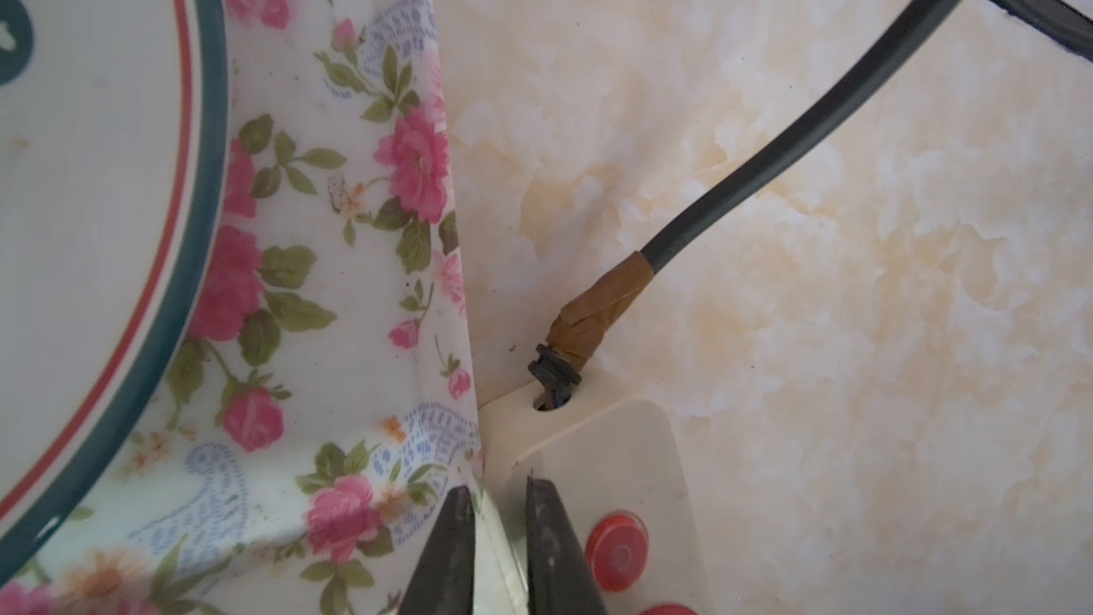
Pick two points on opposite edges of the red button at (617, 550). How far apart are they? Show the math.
Physical size: about 1.7 cm
Opposite edges: (617, 512), (617, 590)
Apparent size = 590 - 512 = 78 px
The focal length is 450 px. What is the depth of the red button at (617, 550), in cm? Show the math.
Distance = focal length * physical size / apparent size = 450 * 1.7 / 78 = 9.8 cm
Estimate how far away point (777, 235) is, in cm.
15.7
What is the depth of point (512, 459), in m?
0.100
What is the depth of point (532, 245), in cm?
12.7
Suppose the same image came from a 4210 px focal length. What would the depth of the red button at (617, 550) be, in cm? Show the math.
Distance = focal length * physical size / apparent size = 4210 * 1.7 / 78 = 91.8 cm
